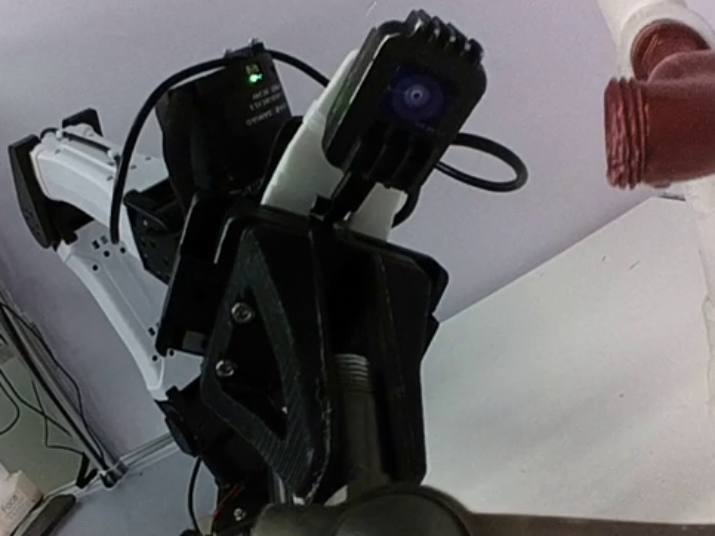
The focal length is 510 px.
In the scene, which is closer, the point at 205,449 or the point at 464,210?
the point at 205,449

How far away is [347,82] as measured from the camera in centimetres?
15.1

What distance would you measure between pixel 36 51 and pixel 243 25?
30.5 cm

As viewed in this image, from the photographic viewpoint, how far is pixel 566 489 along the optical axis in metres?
0.36

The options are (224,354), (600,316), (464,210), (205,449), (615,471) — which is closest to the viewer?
(224,354)

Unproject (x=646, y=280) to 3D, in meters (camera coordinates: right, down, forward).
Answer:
(0.359, 0.011, 0.567)

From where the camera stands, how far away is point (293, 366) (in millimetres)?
121

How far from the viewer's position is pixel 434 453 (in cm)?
48.1

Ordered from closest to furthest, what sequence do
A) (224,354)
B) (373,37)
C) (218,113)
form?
1. (373,37)
2. (224,354)
3. (218,113)

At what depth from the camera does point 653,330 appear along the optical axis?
475mm

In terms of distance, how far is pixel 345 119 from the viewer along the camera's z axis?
0.14 meters

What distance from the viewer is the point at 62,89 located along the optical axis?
0.61m

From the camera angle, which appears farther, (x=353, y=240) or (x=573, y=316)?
(x=573, y=316)

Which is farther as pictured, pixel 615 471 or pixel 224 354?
pixel 615 471

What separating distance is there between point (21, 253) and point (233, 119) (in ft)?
1.98

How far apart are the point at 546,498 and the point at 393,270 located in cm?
29.9

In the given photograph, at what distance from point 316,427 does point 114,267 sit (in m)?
0.42

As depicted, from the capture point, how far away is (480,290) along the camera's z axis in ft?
2.57

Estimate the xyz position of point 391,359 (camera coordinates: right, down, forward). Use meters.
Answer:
(0.009, 0.025, 0.137)

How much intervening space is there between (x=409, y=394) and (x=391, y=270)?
0.161 feet

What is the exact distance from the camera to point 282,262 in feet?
0.48

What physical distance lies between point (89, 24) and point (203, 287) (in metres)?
0.64

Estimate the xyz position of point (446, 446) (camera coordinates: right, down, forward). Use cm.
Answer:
(9.0, 17.6, 48.1)
